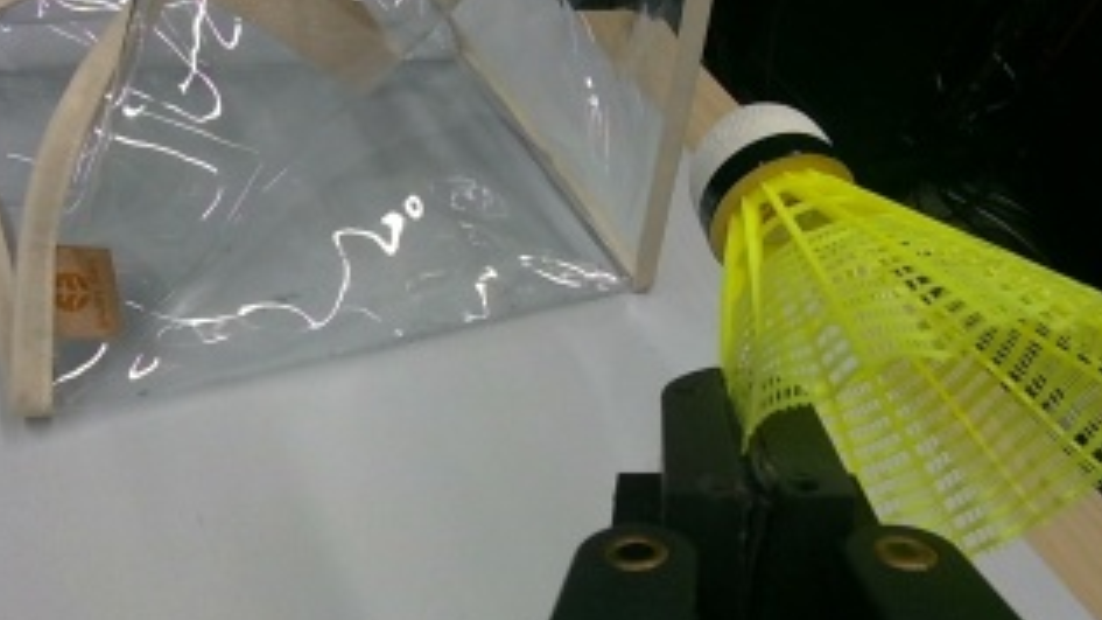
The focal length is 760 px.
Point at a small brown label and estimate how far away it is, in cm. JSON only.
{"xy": [85, 264], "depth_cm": 25.6}
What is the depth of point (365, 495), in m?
0.27
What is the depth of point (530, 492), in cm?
28.7
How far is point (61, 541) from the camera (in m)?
0.23
